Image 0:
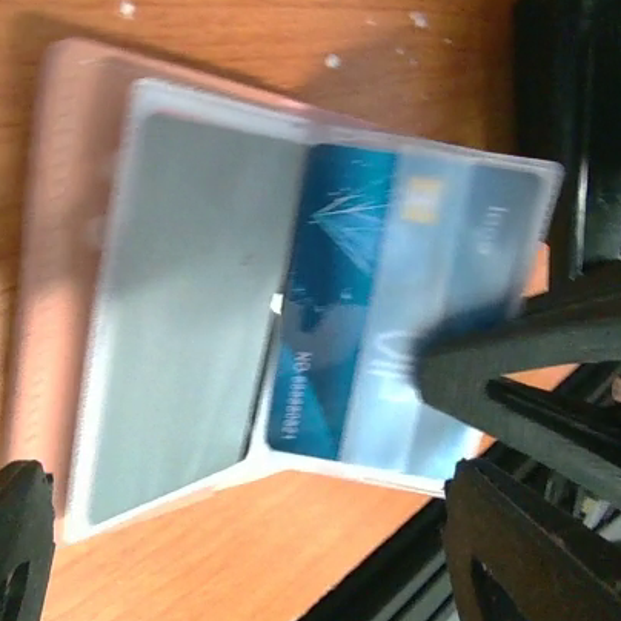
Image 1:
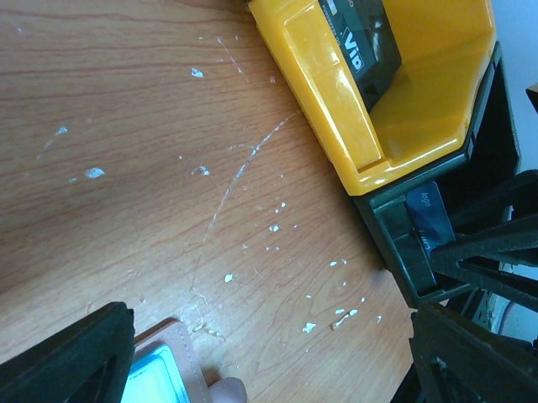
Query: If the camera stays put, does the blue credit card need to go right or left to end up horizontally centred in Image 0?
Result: left
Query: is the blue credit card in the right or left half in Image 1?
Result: right
